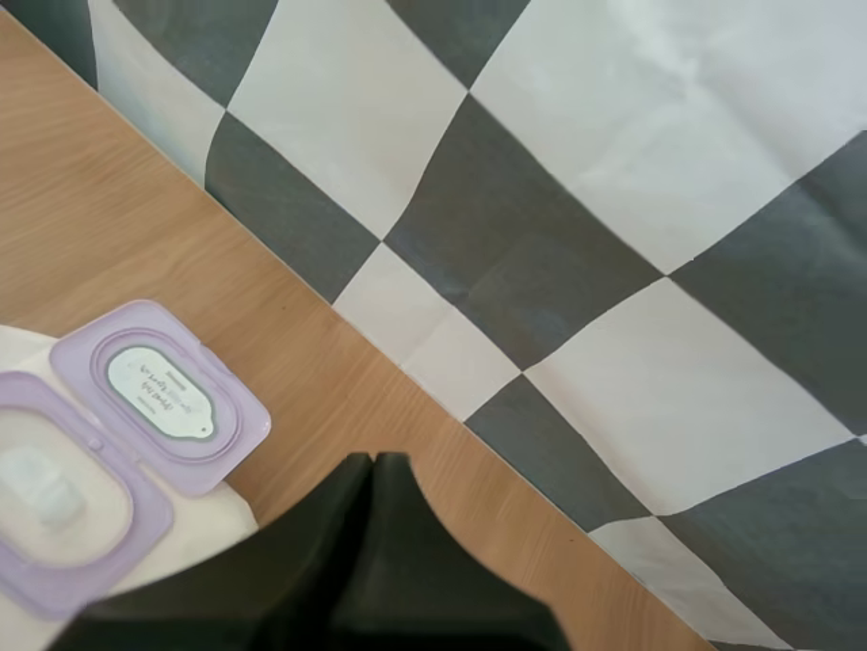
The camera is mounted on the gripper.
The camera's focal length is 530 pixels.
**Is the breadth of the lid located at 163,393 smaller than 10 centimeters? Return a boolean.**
True

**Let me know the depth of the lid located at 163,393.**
Roughly 0.286 meters.

